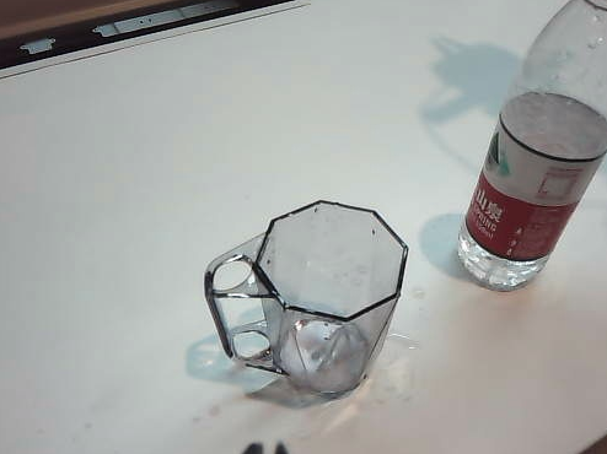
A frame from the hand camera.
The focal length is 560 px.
Q: Which way would you flick the mug, right or left from the camera's view, to widen its gap to the bottle at (563,113)?
A: Left.
Q: Which of the bottle at (563,113) or the mug sits with a smaller gap to the image's upper border?
A: The bottle.
Q: Sliding the bottle at (563,113) toward the mug? Push it right or left, as the camera sees it?
A: Left.
